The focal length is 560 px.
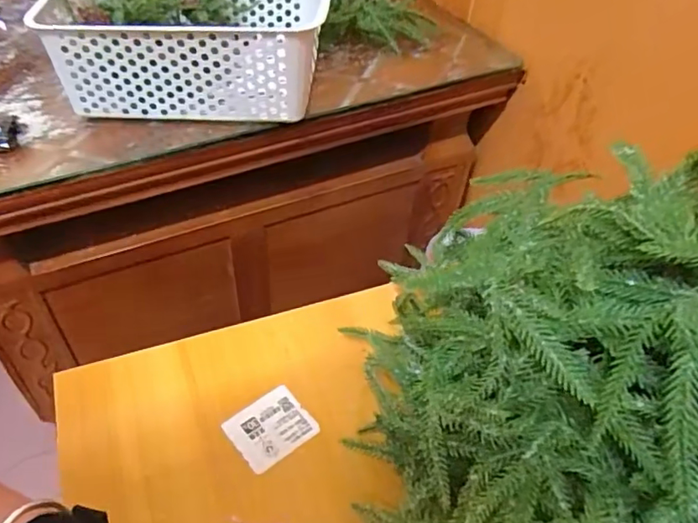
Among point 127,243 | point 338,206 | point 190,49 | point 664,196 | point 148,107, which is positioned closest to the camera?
point 664,196

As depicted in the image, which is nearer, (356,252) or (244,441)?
(244,441)

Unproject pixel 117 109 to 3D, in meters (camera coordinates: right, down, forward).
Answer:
(-0.268, -0.175, 0.615)

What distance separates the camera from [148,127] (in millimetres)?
633

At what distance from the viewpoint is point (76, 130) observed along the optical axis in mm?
615

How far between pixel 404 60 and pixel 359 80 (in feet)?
0.287

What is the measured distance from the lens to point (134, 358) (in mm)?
432

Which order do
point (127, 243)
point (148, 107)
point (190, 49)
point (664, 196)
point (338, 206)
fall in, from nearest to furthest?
point (664, 196), point (190, 49), point (148, 107), point (127, 243), point (338, 206)

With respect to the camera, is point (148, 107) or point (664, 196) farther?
point (148, 107)

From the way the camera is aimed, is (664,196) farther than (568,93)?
No

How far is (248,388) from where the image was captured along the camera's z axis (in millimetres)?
425

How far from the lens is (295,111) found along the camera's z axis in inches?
24.62

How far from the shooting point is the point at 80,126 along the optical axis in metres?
0.620

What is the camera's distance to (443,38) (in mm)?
828

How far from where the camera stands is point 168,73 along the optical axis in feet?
1.901

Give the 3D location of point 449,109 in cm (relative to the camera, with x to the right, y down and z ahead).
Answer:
(12.6, -19.9, 76.6)

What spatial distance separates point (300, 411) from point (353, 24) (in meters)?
0.571

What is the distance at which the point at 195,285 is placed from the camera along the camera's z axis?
79.5cm

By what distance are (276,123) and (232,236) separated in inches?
7.67

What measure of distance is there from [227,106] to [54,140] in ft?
0.666

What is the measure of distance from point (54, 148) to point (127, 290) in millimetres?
228

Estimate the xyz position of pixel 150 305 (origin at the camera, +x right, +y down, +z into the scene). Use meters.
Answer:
(-0.289, 0.063, 0.770)

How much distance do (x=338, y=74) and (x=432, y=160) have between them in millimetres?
211
